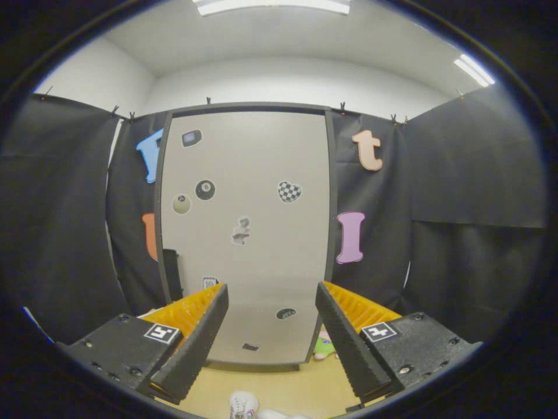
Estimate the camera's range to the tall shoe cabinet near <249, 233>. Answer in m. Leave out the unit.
0.260
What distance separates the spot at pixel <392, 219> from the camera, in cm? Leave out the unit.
64.4
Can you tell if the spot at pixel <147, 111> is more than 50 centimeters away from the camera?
yes
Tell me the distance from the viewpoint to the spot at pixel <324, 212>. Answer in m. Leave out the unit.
0.268
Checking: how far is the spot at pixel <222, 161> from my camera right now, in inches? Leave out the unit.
10.1
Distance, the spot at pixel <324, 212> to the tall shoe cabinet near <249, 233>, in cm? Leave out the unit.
11.2
